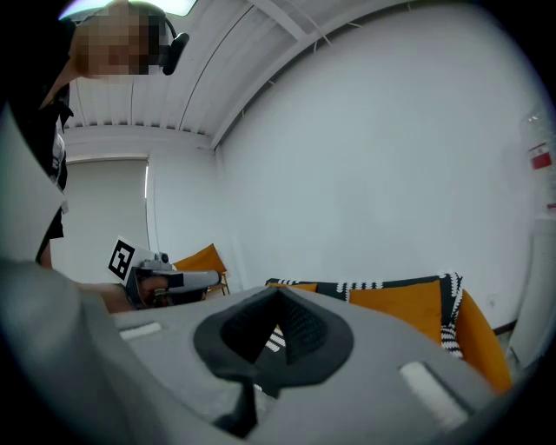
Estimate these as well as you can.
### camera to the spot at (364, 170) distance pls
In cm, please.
73.0 centimetres

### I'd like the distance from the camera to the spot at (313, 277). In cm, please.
103.0 centimetres

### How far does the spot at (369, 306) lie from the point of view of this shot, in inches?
22.4 inches

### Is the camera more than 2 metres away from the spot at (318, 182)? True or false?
False

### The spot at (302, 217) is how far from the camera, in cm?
107.4 centimetres

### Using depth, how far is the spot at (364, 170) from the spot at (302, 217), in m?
0.576 metres

